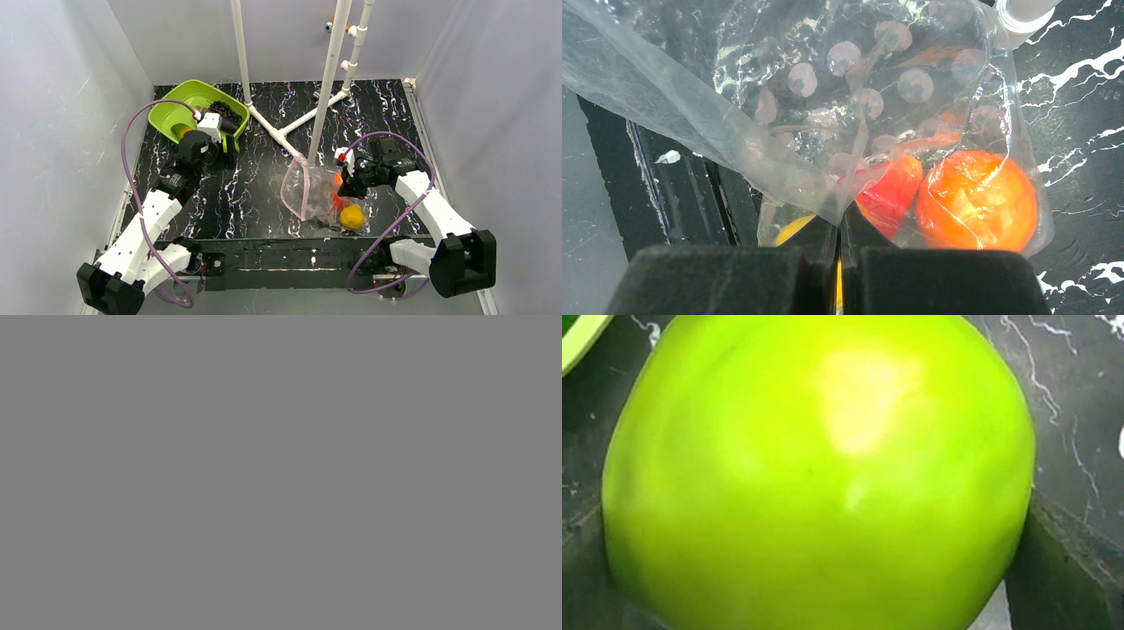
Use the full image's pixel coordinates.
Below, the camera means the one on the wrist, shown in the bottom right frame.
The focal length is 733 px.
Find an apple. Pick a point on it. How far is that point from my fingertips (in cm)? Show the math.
Where the fingertips would meet: pixel (817, 500), depth ≈ 14.9 cm
Apple: pixel (819, 423), depth ≈ 10.5 cm
Ahead = object depth − fingertip depth = 10.5 − 14.9 = -4.4 cm
Right of the fingertips ≈ 0.1 cm
Down from the fingertips ≈ -1.6 cm
Distance = √(ahead² + right² + down²) = √((-4.4)² + 0.1² + (-1.6)²) = 4.7 cm
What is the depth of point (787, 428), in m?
0.106
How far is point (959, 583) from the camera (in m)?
0.115
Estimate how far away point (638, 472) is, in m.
0.117
